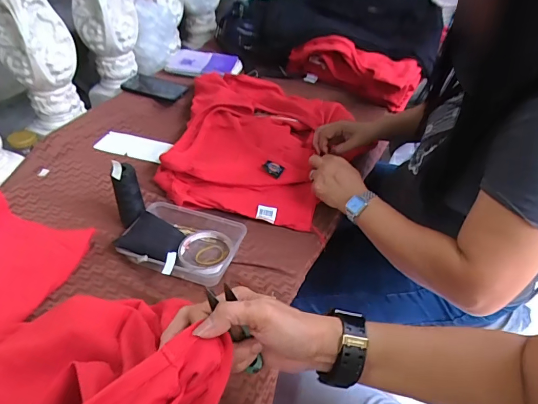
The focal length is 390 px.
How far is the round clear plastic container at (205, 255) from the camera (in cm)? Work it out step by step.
Endpoints: (177, 252), (231, 252)
Actual size ≈ 8.3 cm
Size in the image = 231 - 177 = 54 px
Depth = focal length · actual size / size in the image = 390 · 8.3 / 54 = 59.9 cm
